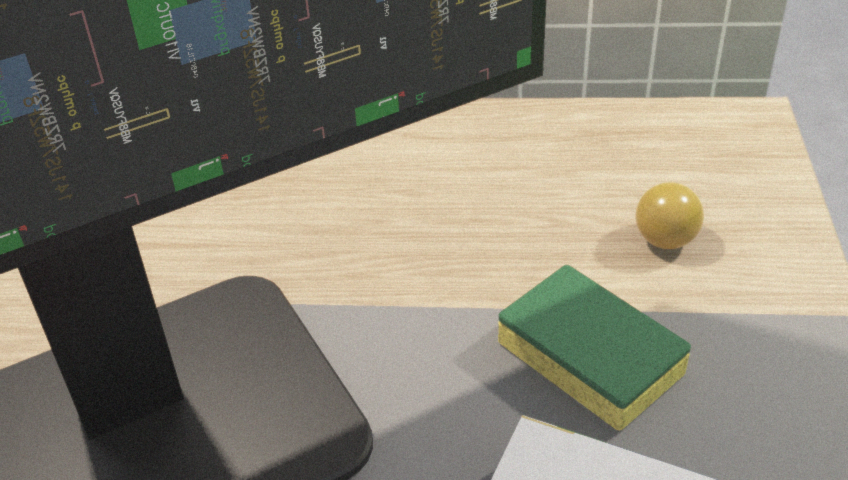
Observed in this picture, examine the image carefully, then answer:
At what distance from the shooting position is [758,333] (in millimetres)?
628

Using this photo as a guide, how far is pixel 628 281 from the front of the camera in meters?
0.666

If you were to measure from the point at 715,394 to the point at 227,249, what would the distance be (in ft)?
1.063

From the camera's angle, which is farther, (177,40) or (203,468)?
(203,468)

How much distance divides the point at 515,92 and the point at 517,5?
385 mm

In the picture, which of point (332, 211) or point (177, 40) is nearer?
point (177, 40)

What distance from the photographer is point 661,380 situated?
58.3 cm

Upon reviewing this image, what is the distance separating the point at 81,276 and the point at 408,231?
0.832ft

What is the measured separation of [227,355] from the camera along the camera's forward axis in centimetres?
61.8

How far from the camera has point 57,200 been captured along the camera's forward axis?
46.5 cm

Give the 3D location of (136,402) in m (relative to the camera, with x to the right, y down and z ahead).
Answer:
(-0.157, 0.089, 0.577)

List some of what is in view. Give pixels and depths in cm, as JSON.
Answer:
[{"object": "sponge", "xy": [593, 345], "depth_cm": 59.2}]

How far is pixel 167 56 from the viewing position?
0.450 m

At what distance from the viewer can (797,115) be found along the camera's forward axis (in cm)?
231.3

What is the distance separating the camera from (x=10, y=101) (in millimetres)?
426

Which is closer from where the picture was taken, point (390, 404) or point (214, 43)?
point (214, 43)

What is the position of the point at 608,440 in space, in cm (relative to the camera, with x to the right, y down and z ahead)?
(10.1, 10.9, 57.5)

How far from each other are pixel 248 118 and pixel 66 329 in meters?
0.143
